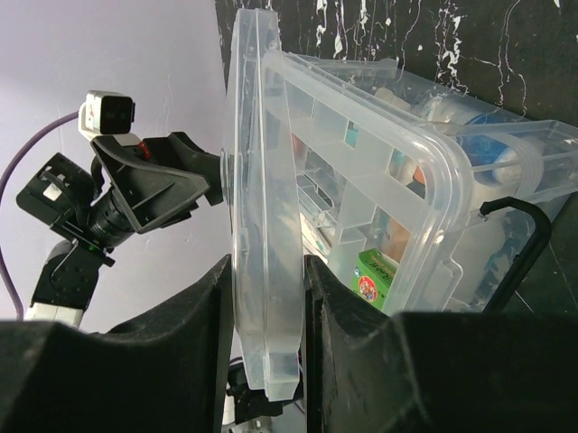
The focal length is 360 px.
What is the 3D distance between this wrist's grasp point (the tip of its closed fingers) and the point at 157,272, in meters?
0.705

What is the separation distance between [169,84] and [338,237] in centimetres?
65.9

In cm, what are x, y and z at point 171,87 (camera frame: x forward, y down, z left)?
(74.0, -27.8, 24.8)

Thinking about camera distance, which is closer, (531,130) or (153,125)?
(531,130)

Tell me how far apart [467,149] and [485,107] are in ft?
0.261

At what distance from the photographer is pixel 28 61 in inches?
24.84

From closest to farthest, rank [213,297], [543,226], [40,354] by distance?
[40,354], [213,297], [543,226]

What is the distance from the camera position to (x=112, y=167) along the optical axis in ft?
1.066

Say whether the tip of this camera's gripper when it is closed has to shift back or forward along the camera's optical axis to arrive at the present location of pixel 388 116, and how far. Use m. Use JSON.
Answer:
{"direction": "forward", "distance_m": 0.020}

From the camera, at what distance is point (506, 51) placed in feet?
0.766

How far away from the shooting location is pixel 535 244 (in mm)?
174

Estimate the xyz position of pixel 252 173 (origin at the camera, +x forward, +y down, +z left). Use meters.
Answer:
(0.141, -0.018, 0.015)

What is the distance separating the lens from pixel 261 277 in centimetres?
12.4

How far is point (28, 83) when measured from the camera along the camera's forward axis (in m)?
0.635

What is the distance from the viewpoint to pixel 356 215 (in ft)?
0.705

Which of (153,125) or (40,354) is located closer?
(40,354)

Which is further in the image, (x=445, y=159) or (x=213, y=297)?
(x=445, y=159)

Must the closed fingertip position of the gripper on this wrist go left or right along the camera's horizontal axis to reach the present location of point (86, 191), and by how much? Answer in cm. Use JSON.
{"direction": "left", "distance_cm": 21.9}

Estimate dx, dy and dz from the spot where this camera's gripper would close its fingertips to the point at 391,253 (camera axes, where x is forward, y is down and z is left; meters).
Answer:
(0.057, 0.003, -0.067)

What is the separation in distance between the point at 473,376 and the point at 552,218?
0.245 m

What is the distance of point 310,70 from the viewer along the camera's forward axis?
23.0cm

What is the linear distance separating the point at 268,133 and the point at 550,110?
0.184 m

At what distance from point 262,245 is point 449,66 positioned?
235 mm

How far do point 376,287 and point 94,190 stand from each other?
1.131 ft

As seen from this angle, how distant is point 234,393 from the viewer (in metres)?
0.539

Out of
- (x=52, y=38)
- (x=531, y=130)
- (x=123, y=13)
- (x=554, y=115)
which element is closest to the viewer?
(x=531, y=130)

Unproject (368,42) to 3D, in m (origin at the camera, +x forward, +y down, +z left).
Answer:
(0.347, -0.174, -0.078)
